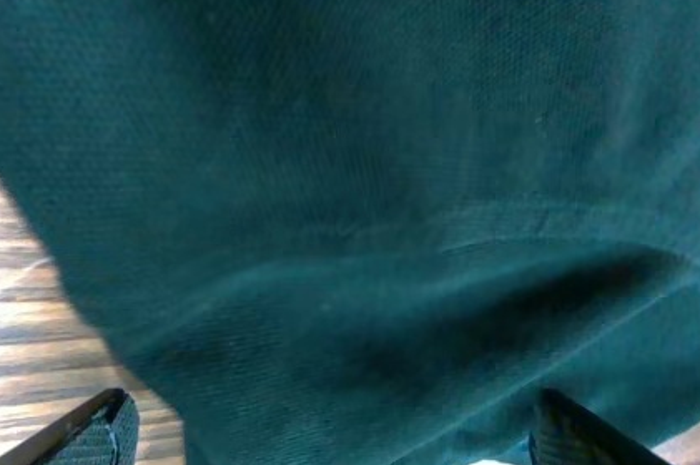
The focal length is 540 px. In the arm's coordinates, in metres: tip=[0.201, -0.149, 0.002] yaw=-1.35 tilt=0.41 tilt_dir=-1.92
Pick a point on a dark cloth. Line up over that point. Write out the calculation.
Dark cloth: at (369, 210)
Spot straight below the gripper: (310, 363)
Gap right in the image ≈ 0.010 m
Gap up in the image ≈ 0.036 m
Image right, in the arm's axes = (cos(yaw), sin(yaw)) = (cos(-1.35), sin(-1.35)) = (0.219, -0.976)
Image up, in the arm's axes = (-sin(yaw), cos(yaw)) = (0.976, 0.219)
Move = gap right × image right + gap up × image up = 0.010 × (0.219, -0.976) + 0.036 × (0.976, 0.219) = (0.037, -0.002) m
Goal = tip + move = (0.201, -0.149) + (0.037, -0.002) = (0.238, -0.151) m
Distance to move = √(0.037² + (-0.002)²) = 0.037 m
Lined up before the move (within 0.02 m)? 0.037 ≥ 0.02, so no
